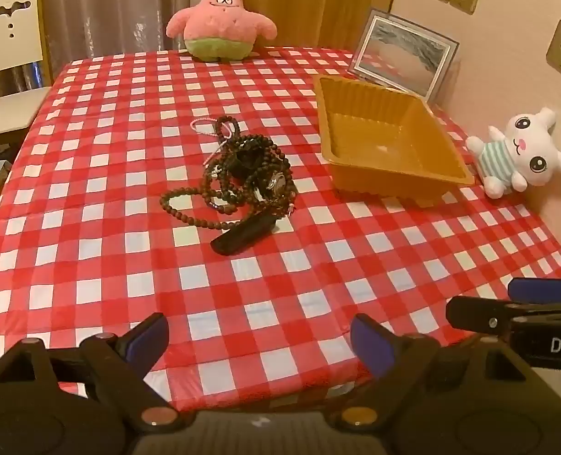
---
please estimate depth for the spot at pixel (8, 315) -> 0.258 metres.
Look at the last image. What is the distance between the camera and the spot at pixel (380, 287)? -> 0.356 metres.
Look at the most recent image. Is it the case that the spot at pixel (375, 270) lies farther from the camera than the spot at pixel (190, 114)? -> Nope.
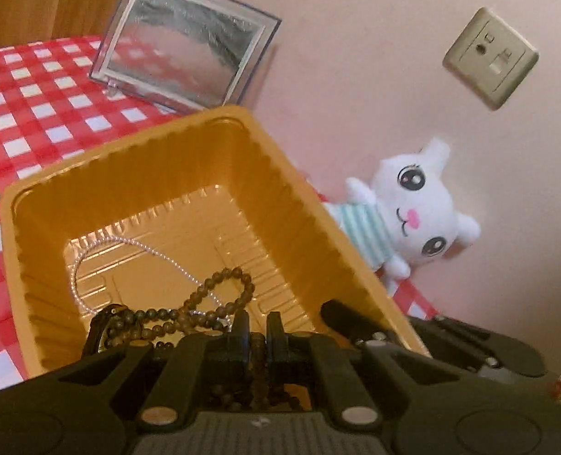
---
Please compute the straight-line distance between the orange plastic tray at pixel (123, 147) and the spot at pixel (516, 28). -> 0.416 metres.
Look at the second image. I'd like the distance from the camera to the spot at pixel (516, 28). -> 0.261 metres.
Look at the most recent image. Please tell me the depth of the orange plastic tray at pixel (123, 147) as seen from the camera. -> 0.234 metres.
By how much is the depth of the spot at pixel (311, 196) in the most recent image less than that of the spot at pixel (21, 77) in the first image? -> 0.999 metres.
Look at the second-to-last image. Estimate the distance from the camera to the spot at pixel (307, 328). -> 0.313 metres.
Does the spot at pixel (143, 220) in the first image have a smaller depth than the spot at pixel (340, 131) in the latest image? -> Yep.
